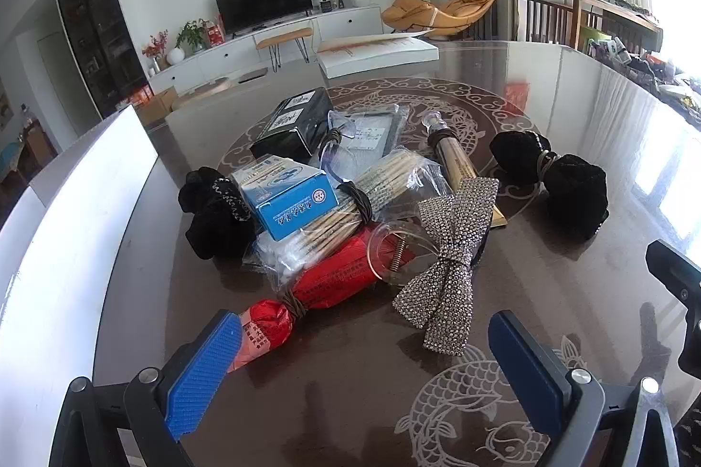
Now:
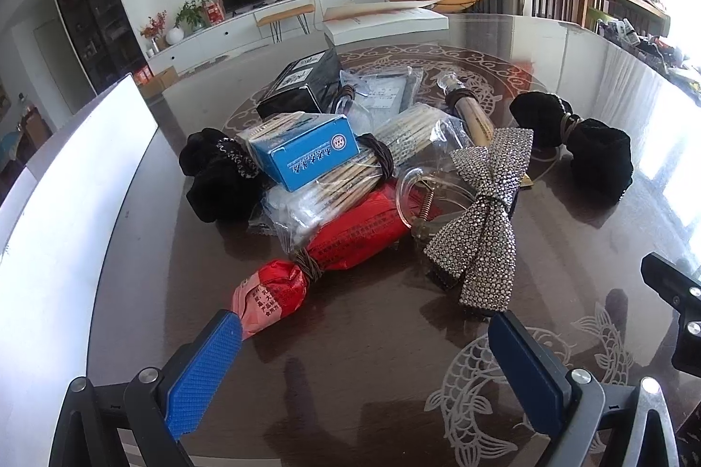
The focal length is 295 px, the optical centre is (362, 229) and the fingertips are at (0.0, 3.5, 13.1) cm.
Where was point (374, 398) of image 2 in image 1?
[350, 422]
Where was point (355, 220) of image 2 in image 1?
[335, 265]
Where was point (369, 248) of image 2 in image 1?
[348, 290]
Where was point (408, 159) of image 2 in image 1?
[385, 205]
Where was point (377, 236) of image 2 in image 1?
[354, 280]
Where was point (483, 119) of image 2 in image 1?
[462, 160]
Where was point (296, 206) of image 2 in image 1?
[283, 252]
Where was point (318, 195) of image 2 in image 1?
[302, 241]
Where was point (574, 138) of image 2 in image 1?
[550, 176]
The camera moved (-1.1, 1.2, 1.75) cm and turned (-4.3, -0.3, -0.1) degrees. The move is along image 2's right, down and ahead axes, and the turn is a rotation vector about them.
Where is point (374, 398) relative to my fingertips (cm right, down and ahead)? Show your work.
In image 1: (350, 422)
Lens distortion: too large to triangulate
Depth ≈ 11.8 cm
Right of the camera ≈ 0.6 cm
Down from the camera ≈ 7.7 cm
Offset = (right, down, depth) − fingertips = (0.6, 7.7, 11.8) − (0.0, 3.5, 13.1) = (0.6, 4.2, -1.3) cm
If I closed now, would that point be between the fingertips? no
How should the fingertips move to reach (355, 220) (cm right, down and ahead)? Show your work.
In image 1: (335, 265)
Lens distortion: small
Corrected for the turn = (335, 265) rotated by (4.3, 0.3, 0.1) degrees = (337, 243)
Shift in y = 243 − 220 = 23 px
Pixels from centre = 243 − 229 = 14 px
Depth = (focal length × move down − pixels from centre × move ahead) / shift = (295 × 1.2 − 14 × 1.75) / 23 = (354 − 24.5) / 23 = 329.5 / 23 = 14.3 cm
Right of the camera = (x − centre x) × depth / focal length = (355 − 362) × 14.3 / 295 = -0.3 cm
Down from the camera = (y − centre y) × depth / focal length = (220 − 229) × 14.3 / 295 = -0.4 cm
Offset = (right, down, depth) − fingertips = (-0.3, -0.4, 14.3) − (0.0, 3.5, 13.1) = (-0.3, -3.9, 1.2) cm
If I closed now, would that point be between the fingertips? no
